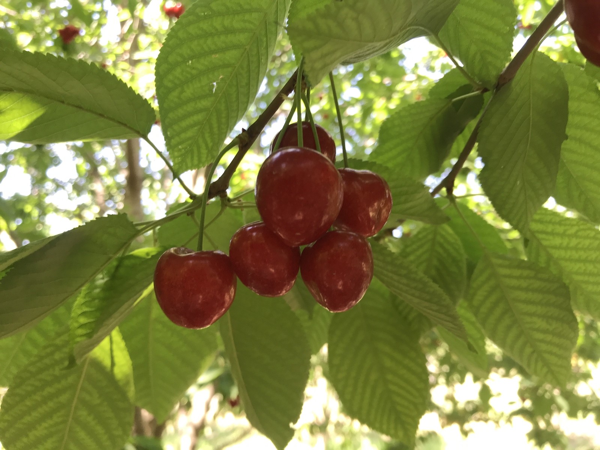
From the viewpoint of this photo, the cherry seen at (298, 195) is 132 millimetres away.
In the depth comparison of the point at (597, 295) and the point at (51, 296), the closer one is the point at (51, 296).
In this photo, of the point at (353, 189) and the point at (435, 261), the one closer to the camera is the point at (353, 189).
Looking through the camera, the cluster of cherry seen at (282, 234) is about 139 millimetres away.
Between the cluster of cherry seen at (282, 234) and the point at (353, 189), the distance is 23 millimetres.
